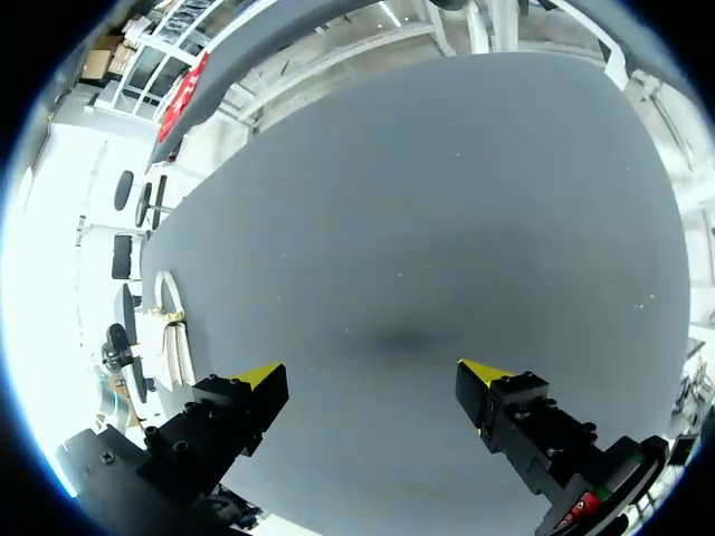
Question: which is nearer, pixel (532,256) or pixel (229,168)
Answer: Pixel (532,256)

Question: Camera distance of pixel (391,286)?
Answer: 7.7 inches

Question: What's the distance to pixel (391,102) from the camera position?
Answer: 7.9 inches

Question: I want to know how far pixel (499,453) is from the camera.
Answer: 5.8 inches

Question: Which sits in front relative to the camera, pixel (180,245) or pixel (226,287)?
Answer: Pixel (226,287)

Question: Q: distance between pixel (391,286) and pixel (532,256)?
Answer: 4.7 inches

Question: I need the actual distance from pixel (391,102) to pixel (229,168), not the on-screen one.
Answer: 10.6 inches

